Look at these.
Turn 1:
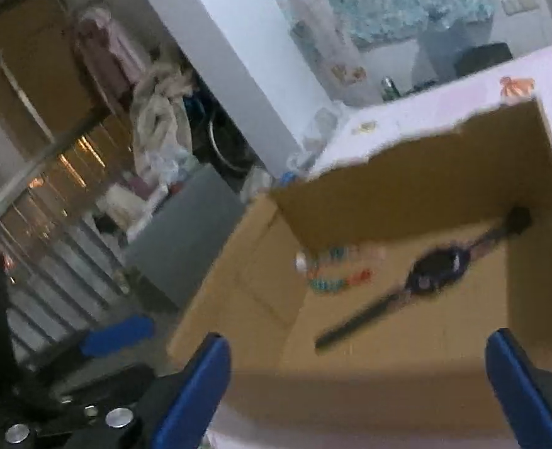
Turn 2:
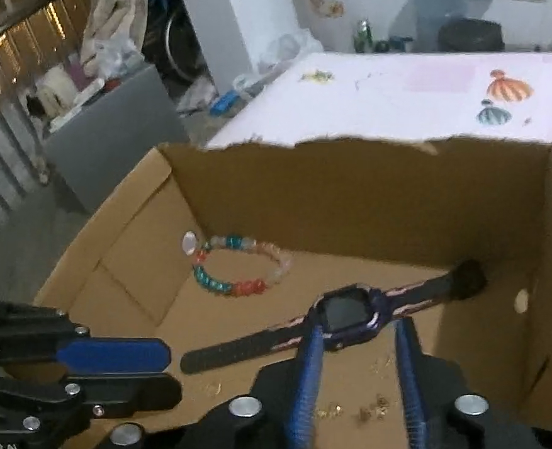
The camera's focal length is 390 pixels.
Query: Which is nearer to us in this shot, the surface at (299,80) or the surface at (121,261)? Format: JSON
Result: {"answer": "surface at (121,261)"}
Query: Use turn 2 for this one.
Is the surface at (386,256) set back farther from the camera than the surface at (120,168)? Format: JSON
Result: {"answer": false}
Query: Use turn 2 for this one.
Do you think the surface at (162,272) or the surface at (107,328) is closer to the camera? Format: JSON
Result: {"answer": "surface at (107,328)"}
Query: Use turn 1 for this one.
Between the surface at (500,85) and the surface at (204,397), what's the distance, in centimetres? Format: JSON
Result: {"answer_cm": 50.8}
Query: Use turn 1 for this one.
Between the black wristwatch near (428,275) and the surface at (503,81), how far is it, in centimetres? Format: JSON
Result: {"answer_cm": 34.2}
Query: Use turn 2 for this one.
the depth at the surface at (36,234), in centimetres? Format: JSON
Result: {"answer_cm": 136.0}
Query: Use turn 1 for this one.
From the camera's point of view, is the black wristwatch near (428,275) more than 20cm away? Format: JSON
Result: {"answer": true}
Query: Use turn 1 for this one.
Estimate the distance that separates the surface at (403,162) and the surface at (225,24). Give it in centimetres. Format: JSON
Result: {"answer_cm": 135.8}
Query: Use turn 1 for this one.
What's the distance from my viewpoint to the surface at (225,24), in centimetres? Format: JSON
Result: {"answer_cm": 136.9}
